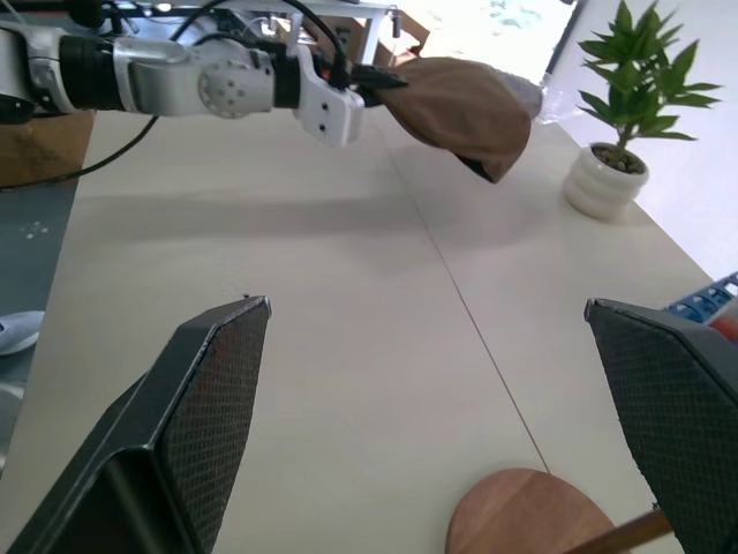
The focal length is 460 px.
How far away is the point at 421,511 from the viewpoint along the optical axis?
0.324 metres

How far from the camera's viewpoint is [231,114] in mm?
392

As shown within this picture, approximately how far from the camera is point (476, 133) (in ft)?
1.611

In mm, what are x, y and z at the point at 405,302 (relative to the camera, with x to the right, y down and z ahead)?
(41, 26, 461)

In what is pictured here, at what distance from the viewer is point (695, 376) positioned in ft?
0.223

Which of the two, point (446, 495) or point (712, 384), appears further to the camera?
point (446, 495)

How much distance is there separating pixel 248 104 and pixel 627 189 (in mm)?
521

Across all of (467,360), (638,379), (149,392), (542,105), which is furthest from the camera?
(542,105)

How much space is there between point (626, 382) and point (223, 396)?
3.00 inches

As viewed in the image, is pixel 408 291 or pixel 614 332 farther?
pixel 408 291

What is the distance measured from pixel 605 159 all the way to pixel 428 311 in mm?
396

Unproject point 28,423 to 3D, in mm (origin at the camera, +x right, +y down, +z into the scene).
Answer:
(-234, 101, 311)

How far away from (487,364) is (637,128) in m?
0.425

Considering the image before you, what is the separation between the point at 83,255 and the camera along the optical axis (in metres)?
0.414

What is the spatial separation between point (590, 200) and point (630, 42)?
0.671 feet

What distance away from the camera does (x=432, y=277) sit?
1.631ft

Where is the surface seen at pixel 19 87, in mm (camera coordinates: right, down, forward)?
(-255, -140, 330)

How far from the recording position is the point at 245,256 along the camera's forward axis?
0.455m

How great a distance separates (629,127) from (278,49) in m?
0.491

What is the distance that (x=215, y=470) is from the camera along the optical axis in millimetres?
71

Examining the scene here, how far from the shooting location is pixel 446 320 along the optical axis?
45.8 cm

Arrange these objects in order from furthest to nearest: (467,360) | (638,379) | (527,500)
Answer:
1. (467,360)
2. (527,500)
3. (638,379)

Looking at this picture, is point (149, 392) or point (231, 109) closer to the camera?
point (149, 392)
